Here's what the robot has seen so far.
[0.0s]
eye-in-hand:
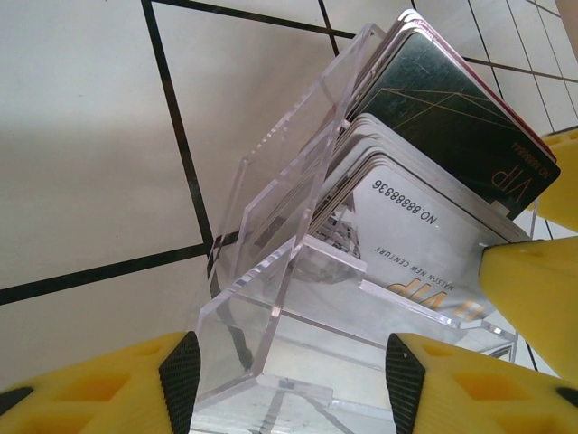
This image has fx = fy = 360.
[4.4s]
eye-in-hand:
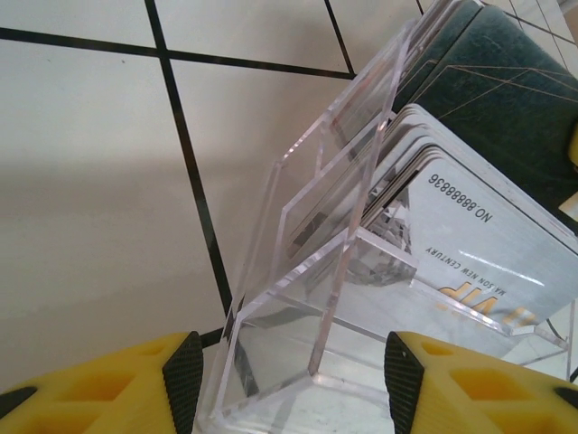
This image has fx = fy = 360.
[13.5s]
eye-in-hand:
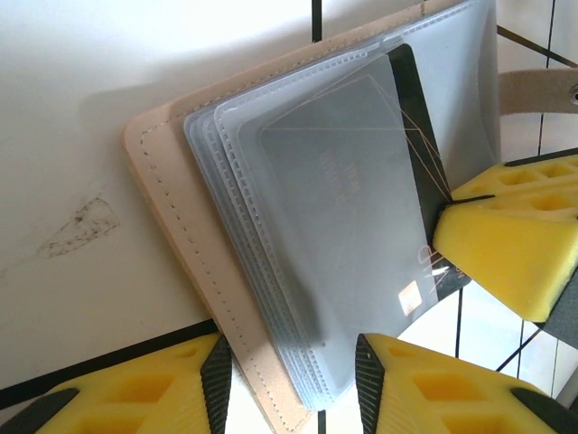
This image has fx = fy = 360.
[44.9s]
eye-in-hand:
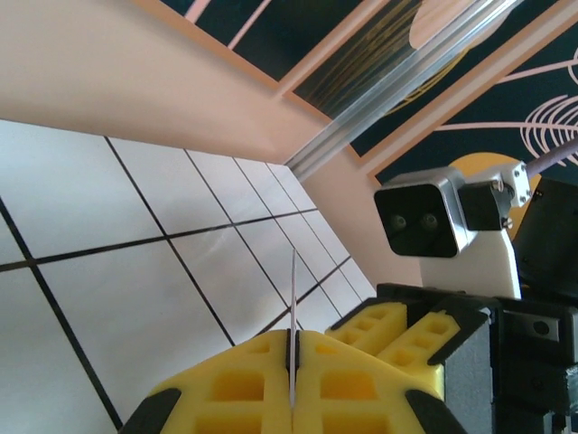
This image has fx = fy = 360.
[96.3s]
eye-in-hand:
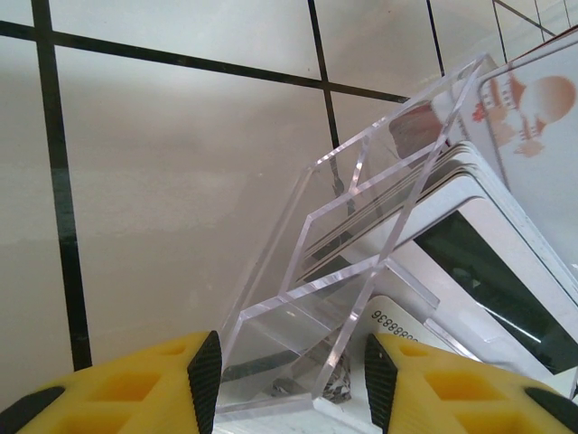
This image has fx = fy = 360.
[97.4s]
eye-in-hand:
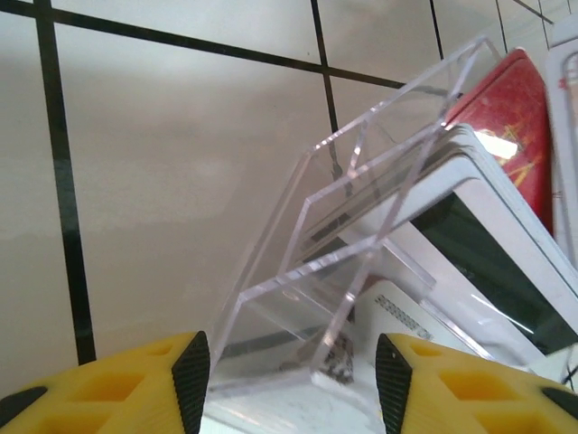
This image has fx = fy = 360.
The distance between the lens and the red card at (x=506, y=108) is 9.9 cm.
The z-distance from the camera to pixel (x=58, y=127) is 9.1 cm.
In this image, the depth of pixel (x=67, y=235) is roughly 8.9 cm.
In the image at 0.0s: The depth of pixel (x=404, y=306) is 11.2 cm.
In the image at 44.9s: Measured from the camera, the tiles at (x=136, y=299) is 21.3 cm away.
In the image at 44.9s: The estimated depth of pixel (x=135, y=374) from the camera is 18.4 cm.
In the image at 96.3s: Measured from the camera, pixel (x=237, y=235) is 11.7 cm away.
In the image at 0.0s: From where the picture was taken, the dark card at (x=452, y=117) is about 11.1 cm away.
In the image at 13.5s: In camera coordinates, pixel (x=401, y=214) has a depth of 11.3 cm.
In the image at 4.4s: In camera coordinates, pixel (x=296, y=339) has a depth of 12.3 cm.
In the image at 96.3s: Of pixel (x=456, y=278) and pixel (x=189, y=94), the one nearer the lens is pixel (x=456, y=278).
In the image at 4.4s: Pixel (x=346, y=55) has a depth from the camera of 19.0 cm.
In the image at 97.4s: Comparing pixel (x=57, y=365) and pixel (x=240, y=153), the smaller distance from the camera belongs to pixel (x=57, y=365).
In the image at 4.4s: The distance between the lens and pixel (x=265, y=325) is 11.8 cm.
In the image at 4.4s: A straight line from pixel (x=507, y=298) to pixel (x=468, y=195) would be 4.4 cm long.
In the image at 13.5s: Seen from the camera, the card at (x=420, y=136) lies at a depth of 11.5 cm.
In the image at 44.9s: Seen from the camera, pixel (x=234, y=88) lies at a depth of 36.1 cm.
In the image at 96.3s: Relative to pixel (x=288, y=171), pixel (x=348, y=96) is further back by 2.6 cm.
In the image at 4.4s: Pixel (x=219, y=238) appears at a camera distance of 12.1 cm.
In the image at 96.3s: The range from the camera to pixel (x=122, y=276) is 9.5 cm.
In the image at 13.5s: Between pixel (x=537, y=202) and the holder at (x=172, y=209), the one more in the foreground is the holder at (x=172, y=209).
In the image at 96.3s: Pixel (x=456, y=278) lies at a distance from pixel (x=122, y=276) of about 8.8 cm.
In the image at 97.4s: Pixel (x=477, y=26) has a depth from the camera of 24.8 cm.
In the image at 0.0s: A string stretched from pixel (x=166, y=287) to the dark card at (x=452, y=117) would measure 10.5 cm.
